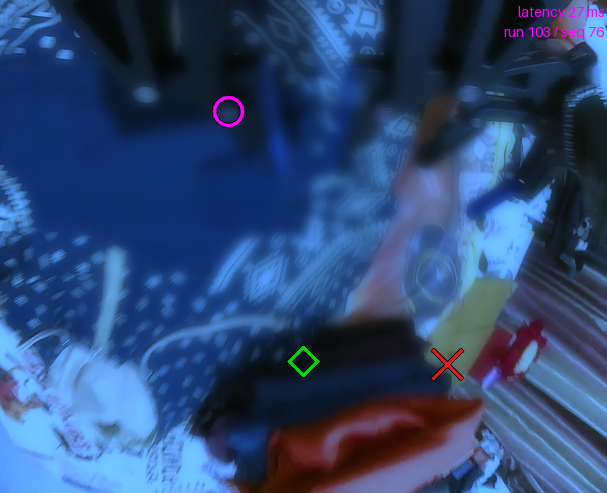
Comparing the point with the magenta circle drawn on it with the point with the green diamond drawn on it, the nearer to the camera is the point with the magenta circle drawn on it.
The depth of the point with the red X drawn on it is 62 cm.
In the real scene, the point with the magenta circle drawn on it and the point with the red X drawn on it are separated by 76 cm, point to point.
